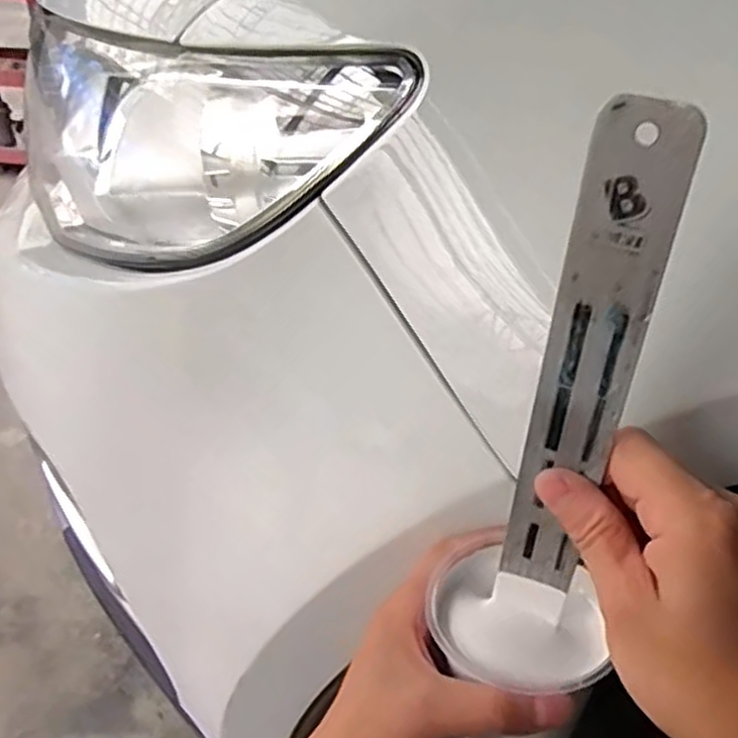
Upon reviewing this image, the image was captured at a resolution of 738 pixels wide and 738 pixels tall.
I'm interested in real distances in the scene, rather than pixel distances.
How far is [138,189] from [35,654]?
890mm

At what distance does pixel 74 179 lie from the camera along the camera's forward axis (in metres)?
0.672

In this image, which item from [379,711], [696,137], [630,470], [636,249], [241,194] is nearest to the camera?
[696,137]

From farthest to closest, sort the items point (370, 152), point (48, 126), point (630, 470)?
point (48, 126), point (370, 152), point (630, 470)

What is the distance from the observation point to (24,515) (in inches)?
56.29

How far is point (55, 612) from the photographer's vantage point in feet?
3.990

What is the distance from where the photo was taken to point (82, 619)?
1203 millimetres

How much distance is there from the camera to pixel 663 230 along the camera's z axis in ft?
0.773

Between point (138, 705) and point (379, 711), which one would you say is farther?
point (138, 705)

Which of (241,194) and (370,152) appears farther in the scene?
(241,194)

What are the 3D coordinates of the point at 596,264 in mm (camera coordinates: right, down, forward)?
(76, -35, 249)

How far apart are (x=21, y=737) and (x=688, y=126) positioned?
1.185m

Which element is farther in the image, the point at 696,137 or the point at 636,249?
the point at 636,249

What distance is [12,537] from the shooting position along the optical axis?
139.5 cm

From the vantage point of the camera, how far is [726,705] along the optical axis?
241mm

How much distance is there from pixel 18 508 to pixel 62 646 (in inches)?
14.93

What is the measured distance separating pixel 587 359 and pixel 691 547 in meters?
0.072

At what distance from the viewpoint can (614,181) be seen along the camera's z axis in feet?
0.764

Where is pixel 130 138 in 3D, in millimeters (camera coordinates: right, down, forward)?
(-178, -172, 554)

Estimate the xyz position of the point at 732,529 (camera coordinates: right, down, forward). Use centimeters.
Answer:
(12.2, 5.4, 25.0)

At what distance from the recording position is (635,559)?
272mm

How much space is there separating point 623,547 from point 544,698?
79 millimetres

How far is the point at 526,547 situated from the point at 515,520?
0.017 m
